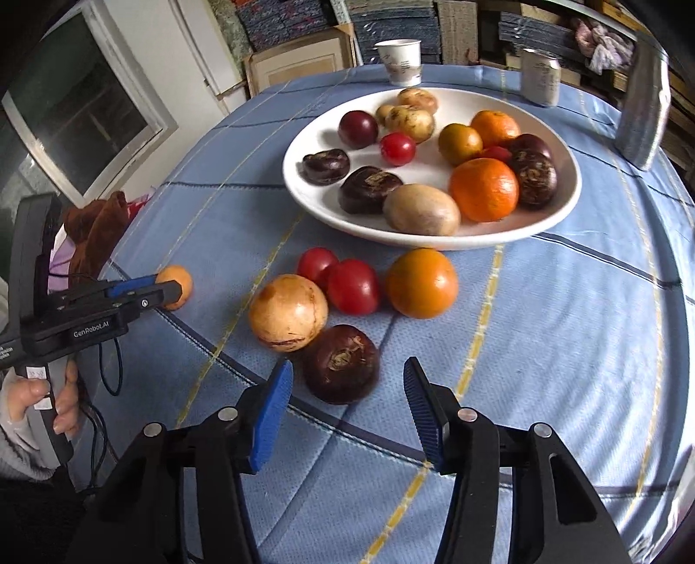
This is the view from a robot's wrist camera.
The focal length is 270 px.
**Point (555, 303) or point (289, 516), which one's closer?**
point (289, 516)

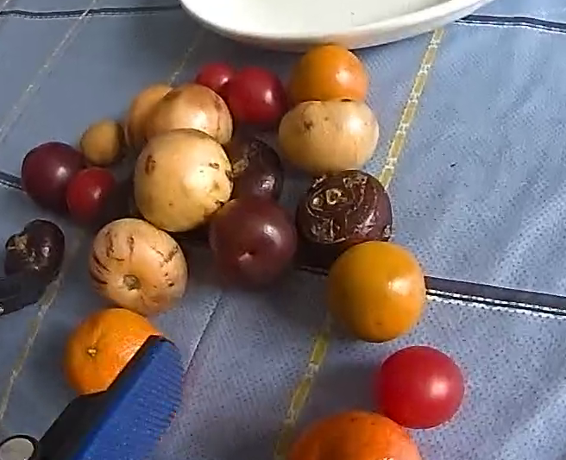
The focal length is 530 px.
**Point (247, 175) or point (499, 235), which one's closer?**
point (499, 235)

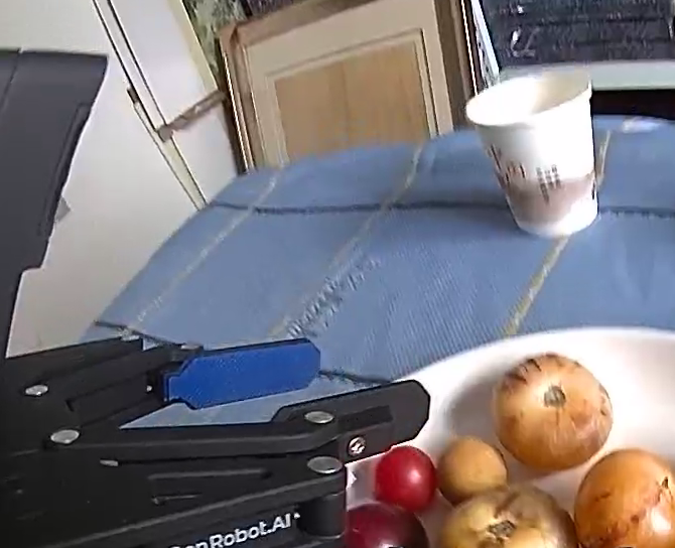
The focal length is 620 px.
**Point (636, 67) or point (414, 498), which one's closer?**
point (414, 498)

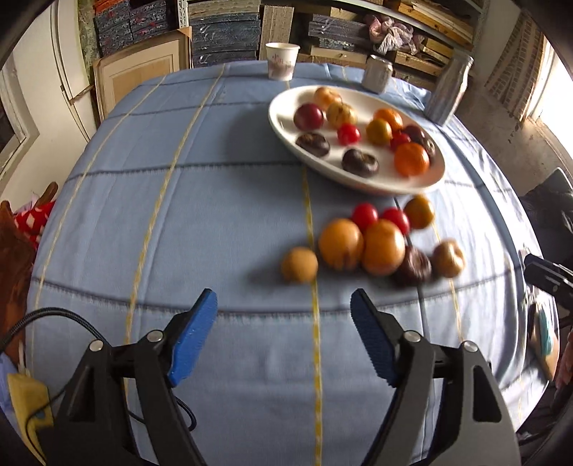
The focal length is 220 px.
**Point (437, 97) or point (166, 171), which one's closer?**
point (166, 171)

